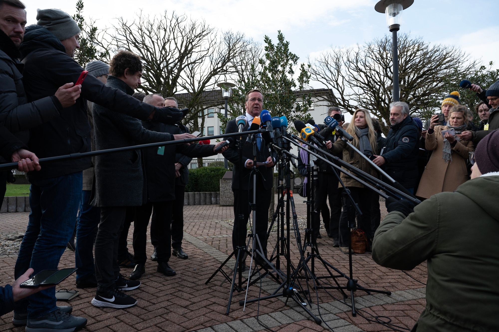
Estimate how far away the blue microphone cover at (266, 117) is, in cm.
317.0
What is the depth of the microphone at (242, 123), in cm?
348.4
